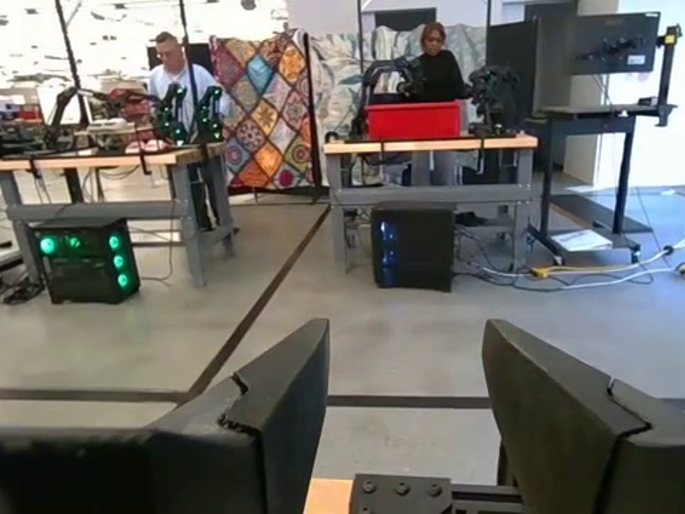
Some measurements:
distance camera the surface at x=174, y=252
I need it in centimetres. 323.7 centimetres.
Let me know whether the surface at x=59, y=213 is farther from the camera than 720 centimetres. No.
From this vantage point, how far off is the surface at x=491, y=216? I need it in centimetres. It's 317.5 centimetres away.
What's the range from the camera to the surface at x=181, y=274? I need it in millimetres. 3163 millimetres from the camera.
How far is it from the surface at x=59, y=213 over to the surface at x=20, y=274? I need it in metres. The distance is about 0.633 metres.
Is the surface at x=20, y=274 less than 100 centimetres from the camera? No.
